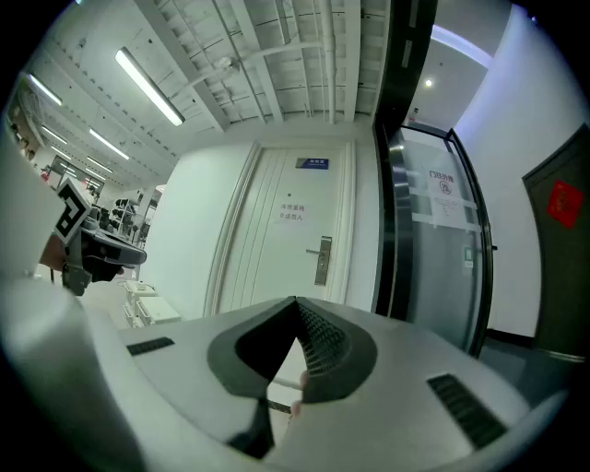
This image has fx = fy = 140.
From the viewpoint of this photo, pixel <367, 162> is 1.103 m away.
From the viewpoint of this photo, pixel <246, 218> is 1.150 m away.
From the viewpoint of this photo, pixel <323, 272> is 0.926 m away.
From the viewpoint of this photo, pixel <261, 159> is 1.338 m away.
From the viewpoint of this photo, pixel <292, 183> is 1.180 m away.
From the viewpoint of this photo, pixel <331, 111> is 1.209 m away.
